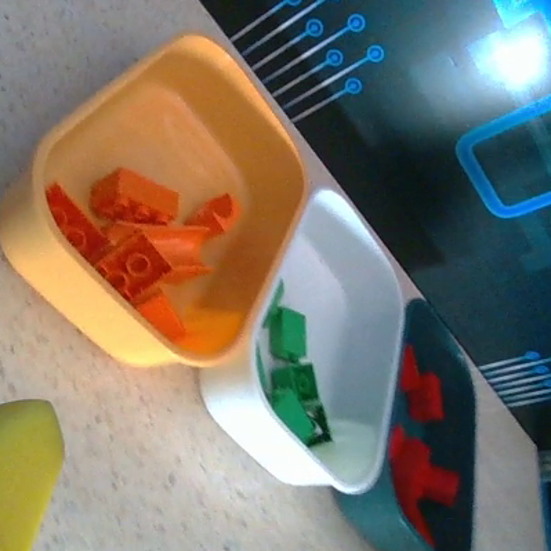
The orange brick seen at <120, 196>: how long? (in metres)
about 0.055 m
Can I get the width of the orange brick seen at <120, 196>? (in metres)
about 0.032 m
Distance, the orange brick seen at <120, 196> to the green block seen at <286, 325>? (in metres)
about 0.182 m
